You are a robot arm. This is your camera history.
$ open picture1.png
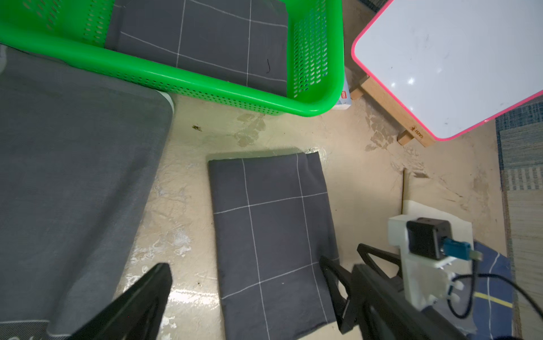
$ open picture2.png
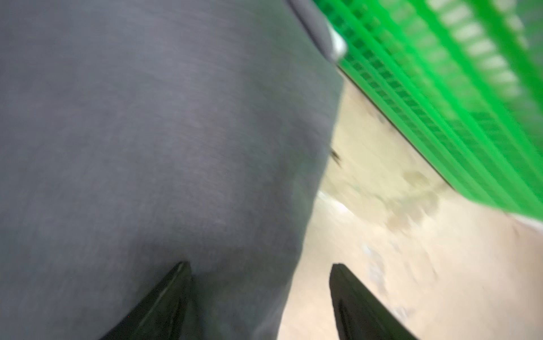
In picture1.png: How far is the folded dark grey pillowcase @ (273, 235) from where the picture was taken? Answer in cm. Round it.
Around 27 cm
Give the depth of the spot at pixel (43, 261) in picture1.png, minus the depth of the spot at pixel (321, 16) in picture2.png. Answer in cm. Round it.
8 cm
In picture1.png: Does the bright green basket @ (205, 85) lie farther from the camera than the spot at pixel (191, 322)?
No
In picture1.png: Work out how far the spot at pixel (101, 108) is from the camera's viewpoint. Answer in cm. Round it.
Around 21 cm
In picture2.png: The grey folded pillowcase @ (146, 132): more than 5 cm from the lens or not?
Yes
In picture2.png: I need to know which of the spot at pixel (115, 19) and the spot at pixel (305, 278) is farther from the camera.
The spot at pixel (305, 278)
